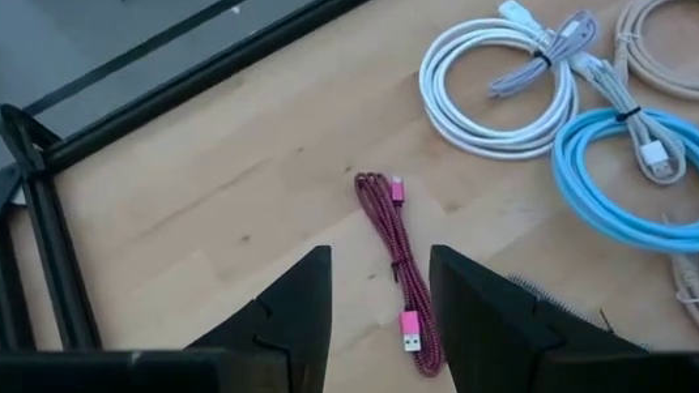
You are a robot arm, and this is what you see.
Relative to the camera, the spot at <519, 225> sits at a depth of 14 in.
Out of the spot at <322, 21> and the spot at <38, 216>, the one further from the camera is the spot at <322, 21>.
From the lens, the spot at <388, 141> is about 16 in away.
